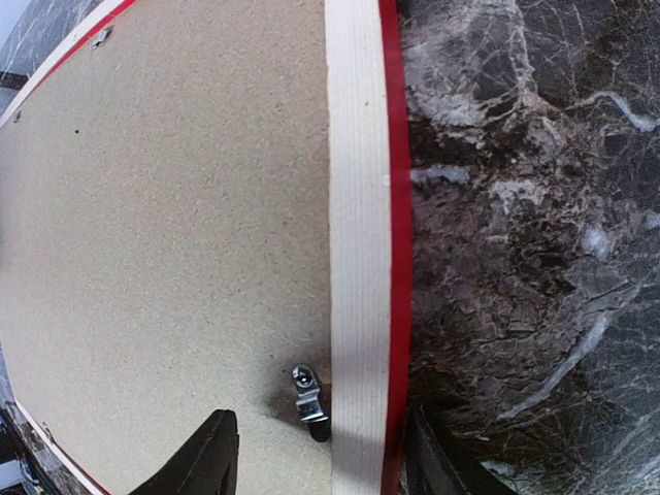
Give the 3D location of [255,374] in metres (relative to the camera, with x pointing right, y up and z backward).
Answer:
(-0.023, -0.045, -0.119)

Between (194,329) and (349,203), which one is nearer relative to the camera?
(349,203)

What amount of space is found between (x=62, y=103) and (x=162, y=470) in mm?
235

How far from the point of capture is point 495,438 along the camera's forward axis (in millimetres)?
85

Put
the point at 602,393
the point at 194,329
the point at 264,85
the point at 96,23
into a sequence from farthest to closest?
1. the point at 96,23
2. the point at 194,329
3. the point at 264,85
4. the point at 602,393

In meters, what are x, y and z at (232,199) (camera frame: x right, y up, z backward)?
(-0.030, 0.016, -0.117)

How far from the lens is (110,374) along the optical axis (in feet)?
0.541

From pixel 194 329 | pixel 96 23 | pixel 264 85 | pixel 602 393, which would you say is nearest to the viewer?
pixel 602 393

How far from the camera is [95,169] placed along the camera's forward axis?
0.157 m

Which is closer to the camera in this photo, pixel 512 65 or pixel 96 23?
pixel 512 65

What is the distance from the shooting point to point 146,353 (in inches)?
5.74

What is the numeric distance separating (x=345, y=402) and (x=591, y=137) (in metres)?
0.103

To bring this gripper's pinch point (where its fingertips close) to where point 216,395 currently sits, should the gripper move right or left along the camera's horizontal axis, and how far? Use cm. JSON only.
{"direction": "left", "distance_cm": 4.2}

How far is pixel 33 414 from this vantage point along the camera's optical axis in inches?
10.35

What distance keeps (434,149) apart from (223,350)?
0.099m

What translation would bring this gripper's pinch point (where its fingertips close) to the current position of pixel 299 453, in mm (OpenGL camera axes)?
(-8, -22, -20)

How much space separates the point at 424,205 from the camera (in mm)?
94

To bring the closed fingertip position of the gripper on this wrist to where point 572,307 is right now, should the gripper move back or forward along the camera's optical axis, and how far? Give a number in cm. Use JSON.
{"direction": "back", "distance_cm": 1.8}

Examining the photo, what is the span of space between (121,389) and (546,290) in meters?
0.198

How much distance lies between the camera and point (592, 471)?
2.77 inches

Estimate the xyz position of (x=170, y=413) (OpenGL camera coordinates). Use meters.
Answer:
(-0.070, -0.077, -0.143)

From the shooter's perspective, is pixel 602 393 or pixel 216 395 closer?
pixel 602 393

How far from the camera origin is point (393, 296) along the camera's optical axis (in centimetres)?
9.2

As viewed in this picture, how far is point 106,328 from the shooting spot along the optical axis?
0.161 m

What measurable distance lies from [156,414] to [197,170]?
119 millimetres

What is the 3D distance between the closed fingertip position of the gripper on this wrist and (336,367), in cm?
1.8

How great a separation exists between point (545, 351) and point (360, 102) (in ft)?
0.279
